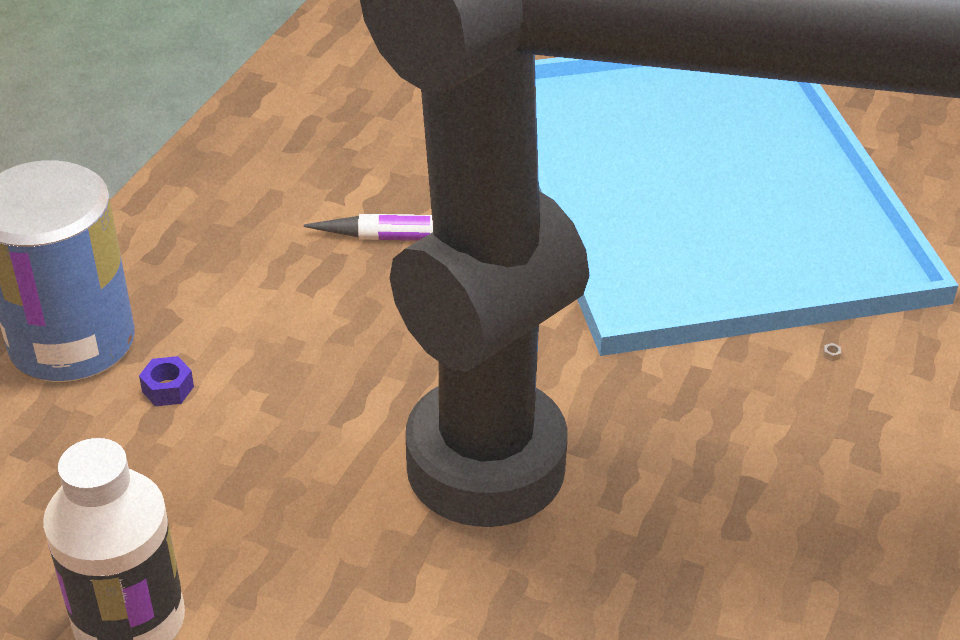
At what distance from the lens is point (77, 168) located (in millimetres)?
851

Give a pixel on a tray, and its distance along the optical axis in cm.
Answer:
(721, 206), 100.5 cm

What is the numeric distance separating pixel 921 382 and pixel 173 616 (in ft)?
1.462

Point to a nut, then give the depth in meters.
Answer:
(163,373), 0.880 meters

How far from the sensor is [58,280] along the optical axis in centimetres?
82.7

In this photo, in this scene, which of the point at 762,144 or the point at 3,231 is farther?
the point at 762,144

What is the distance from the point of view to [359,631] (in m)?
0.755

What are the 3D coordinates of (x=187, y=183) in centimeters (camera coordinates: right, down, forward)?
(-19.6, -9.2, 102.2)

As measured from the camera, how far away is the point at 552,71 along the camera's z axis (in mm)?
1113

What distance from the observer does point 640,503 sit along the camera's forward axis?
81.8 centimetres

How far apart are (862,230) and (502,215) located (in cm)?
38.3

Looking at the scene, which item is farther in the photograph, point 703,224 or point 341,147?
point 341,147

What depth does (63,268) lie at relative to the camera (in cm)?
82.3

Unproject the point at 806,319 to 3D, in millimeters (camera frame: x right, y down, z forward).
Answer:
(197, 0, 921)

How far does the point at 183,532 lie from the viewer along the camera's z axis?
80.0 cm

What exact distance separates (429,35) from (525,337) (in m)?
0.179

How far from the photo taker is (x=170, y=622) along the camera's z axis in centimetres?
74.2

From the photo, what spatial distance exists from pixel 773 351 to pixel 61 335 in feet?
1.353

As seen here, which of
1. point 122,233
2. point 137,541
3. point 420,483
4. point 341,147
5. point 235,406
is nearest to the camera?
point 137,541
